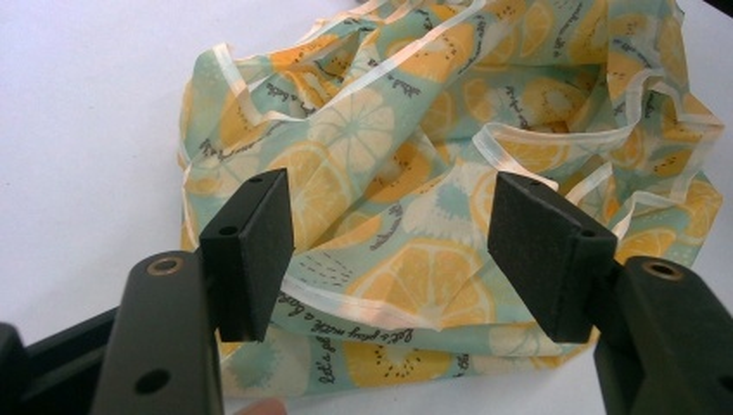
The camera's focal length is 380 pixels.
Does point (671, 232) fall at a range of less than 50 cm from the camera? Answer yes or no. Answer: yes
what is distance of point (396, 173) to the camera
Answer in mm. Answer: 194 mm
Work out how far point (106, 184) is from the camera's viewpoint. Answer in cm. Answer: 18.3 cm
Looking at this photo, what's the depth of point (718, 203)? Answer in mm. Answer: 196 mm
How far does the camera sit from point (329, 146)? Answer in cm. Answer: 16.8 cm
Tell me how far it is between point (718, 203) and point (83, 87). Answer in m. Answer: 0.349 m
